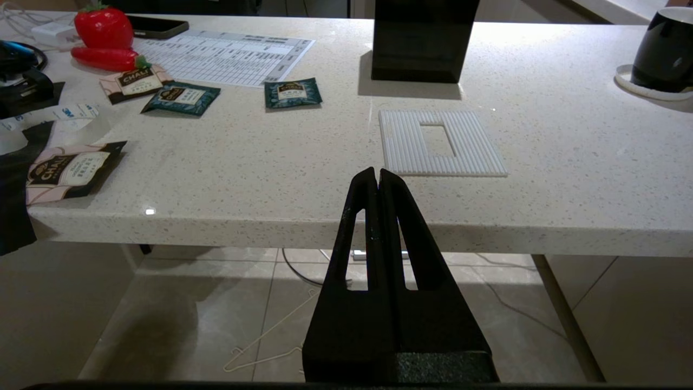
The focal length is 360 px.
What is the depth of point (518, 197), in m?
0.347
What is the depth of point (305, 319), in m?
1.170
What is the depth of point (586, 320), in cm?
104.0
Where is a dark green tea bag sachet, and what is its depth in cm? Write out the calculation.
Pixel: (287, 93)
Edges: (265, 96), (318, 91)
Span in the image = sqrt((318 - 265)**2 + (96 - 91)**2) = 53 px
Real span ~ 7.3 cm
Distance from the camera = focal length * real span / span in the image = 360 * 7.3 / 53 = 49.6 cm
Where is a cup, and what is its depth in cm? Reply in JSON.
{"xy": [662, 66], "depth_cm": 48.9}
